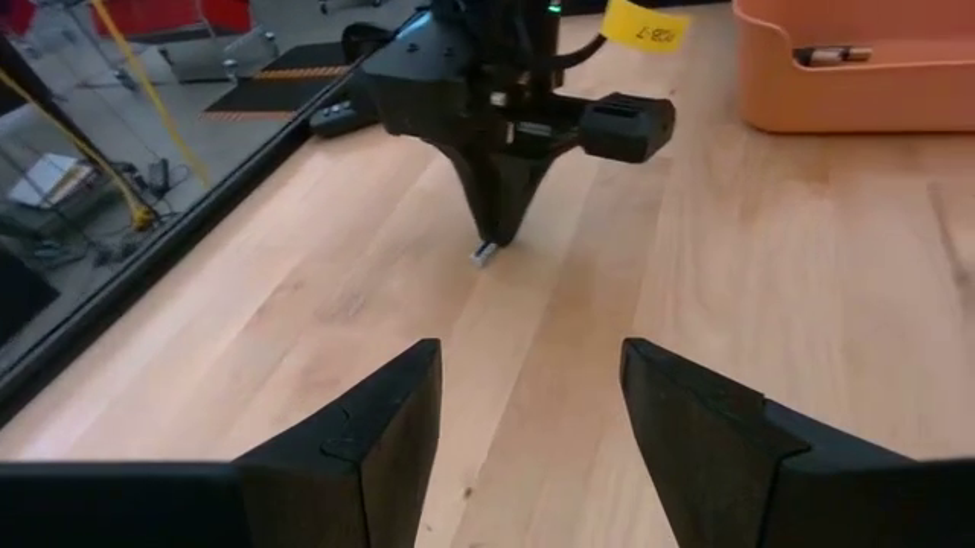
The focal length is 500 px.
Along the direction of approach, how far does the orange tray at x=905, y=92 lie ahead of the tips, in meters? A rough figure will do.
0.21 m
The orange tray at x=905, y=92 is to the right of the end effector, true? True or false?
True
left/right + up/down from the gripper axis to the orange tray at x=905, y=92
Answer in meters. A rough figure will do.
Right by 0.23 m and up by 0.06 m
